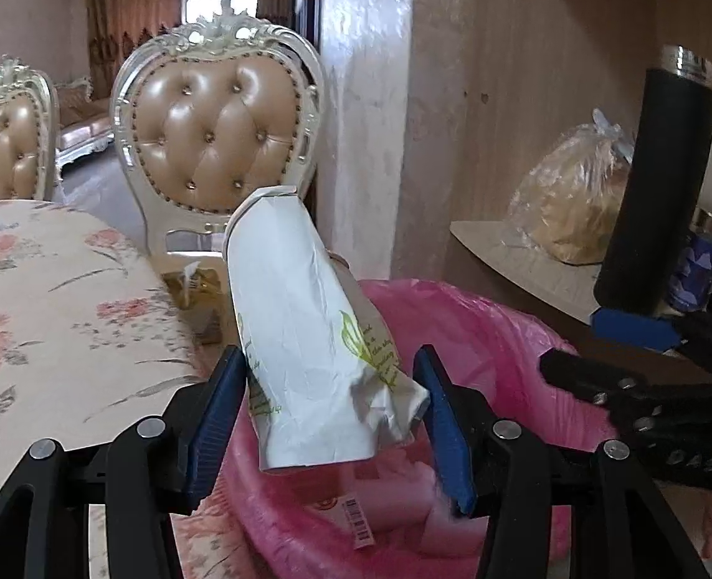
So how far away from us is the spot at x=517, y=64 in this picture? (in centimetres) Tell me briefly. From the viewpoint of this photo, the spot at x=517, y=64 is 31.3 cm away.
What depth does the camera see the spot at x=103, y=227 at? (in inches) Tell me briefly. The camera sees the spot at x=103, y=227 at a depth of 16.2 in.
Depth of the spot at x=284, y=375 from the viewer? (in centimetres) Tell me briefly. The estimated depth of the spot at x=284, y=375 from the camera is 10.3 cm.
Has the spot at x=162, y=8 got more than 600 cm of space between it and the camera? No
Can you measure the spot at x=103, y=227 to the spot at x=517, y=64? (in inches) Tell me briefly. As the crow flies, the spot at x=103, y=227 to the spot at x=517, y=64 is 20.6 in.
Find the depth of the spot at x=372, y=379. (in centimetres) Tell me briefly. The range from the camera to the spot at x=372, y=379 is 9.6 cm.
